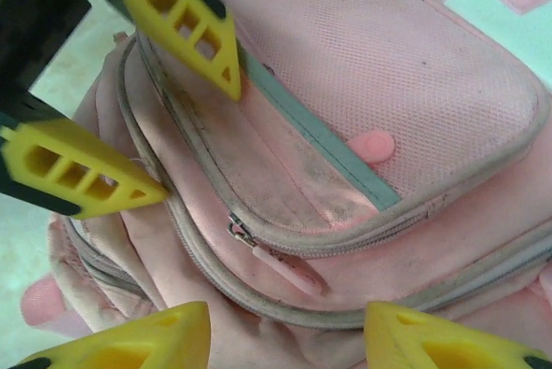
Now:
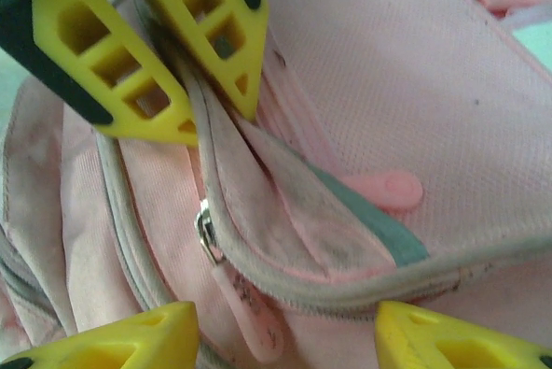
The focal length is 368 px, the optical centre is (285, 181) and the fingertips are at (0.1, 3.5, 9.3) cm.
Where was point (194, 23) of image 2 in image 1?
[184, 41]
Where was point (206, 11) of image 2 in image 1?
[190, 30]
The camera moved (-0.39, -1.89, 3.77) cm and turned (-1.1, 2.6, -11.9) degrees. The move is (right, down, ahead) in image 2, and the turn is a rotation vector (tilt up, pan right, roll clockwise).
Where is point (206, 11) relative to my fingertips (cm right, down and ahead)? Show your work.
In image 1: (190, 30)
Lens distortion: too large to triangulate
Estimated depth ≈ 10.6 cm
Right of the camera = (x − centre x) × depth / focal length = (206 − 285) × 10.6 / 368 = -2.3 cm
Down from the camera = (y − centre y) × depth / focal length = (11 − 181) × 10.6 / 368 = -4.9 cm
Offset = (right, down, depth) − fingertips = (-2.3, -4.9, 10.6) − (0.1, 3.5, 9.3) = (-2.4, -8.4, 1.3) cm
Between the fingers? no
